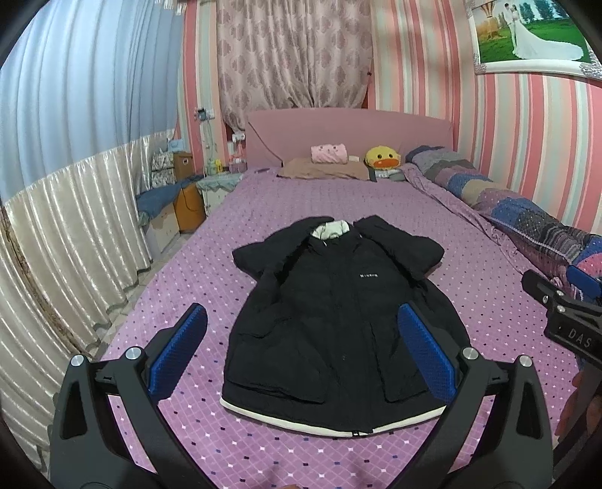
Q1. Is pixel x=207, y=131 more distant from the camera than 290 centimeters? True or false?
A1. false

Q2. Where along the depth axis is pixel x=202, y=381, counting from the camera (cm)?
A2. ~39.3 centimeters

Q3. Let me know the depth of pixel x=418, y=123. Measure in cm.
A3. ~177.3 centimeters

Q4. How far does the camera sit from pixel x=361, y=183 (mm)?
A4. ~1576 millimeters

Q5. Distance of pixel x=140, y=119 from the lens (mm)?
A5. ~1470 millimeters

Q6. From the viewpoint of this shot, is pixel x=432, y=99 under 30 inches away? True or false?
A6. false

